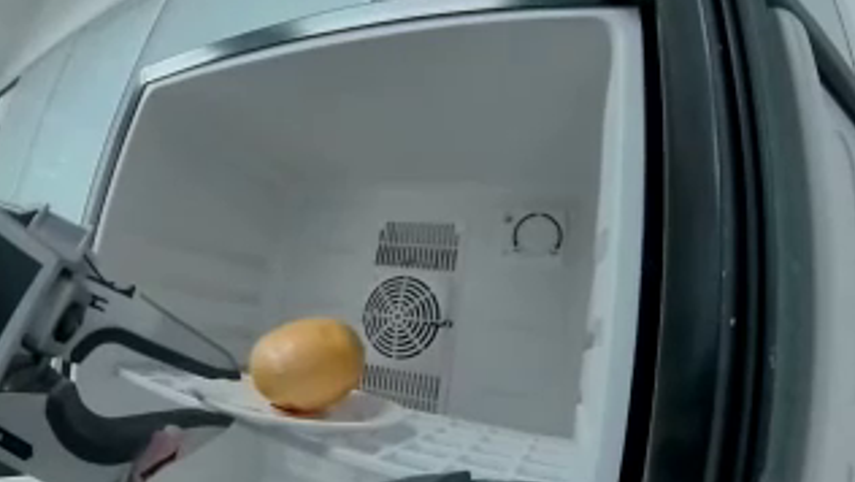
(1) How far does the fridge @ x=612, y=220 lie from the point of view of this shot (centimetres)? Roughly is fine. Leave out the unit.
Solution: 16
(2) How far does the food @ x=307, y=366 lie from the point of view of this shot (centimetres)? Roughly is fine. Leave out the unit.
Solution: 23
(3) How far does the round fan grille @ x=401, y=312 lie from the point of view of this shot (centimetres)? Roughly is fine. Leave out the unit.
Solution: 39
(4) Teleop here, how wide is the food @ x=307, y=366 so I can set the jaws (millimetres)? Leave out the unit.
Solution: 68
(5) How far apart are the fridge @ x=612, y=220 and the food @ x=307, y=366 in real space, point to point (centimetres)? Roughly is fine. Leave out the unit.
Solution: 19
